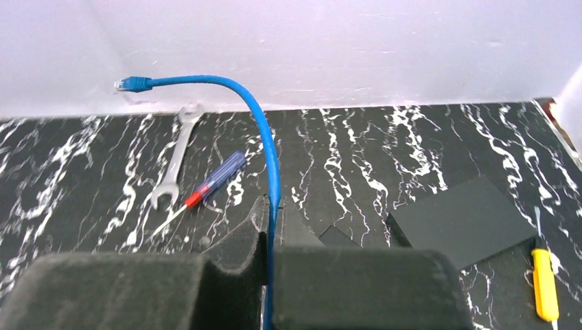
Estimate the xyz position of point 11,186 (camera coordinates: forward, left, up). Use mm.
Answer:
(484, 461, -30)

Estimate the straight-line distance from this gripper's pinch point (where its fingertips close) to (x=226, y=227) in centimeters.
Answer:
29.7

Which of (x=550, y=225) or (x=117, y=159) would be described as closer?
(x=550, y=225)

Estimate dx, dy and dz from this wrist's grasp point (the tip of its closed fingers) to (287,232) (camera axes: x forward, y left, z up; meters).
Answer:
(-0.055, -0.007, -0.003)

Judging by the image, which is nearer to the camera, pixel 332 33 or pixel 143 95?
pixel 332 33

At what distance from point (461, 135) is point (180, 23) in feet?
1.623

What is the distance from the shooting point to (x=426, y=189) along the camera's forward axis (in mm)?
449

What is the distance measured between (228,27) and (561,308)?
1.884 feet

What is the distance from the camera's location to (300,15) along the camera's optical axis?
440mm

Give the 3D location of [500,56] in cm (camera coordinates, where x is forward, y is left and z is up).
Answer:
(48.9, -34.7, 18.5)

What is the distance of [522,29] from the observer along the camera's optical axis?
45.1cm

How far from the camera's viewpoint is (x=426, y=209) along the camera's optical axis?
40.1 cm

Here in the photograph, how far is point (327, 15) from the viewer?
43.9 cm

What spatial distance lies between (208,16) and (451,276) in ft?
1.630

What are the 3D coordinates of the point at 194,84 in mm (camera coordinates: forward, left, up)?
(547, 179, 154)

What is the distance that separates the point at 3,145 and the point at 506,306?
2.727 feet

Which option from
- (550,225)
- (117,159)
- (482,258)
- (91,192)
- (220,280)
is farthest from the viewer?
(117,159)

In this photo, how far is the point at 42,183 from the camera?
1.589 ft

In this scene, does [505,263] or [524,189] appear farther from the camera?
[524,189]

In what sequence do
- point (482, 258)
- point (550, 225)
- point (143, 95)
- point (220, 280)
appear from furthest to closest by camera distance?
point (143, 95) > point (550, 225) > point (482, 258) > point (220, 280)

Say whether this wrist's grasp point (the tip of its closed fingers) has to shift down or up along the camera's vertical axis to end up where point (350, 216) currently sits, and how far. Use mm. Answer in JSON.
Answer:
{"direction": "down", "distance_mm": 52}

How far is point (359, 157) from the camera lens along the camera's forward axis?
0.490m

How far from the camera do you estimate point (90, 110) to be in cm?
57.9

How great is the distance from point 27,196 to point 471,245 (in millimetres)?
658

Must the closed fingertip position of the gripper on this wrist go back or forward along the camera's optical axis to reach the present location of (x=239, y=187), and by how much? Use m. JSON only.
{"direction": "forward", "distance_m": 0.316}

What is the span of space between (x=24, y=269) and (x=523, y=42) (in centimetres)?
81.0

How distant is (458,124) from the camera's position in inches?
20.68
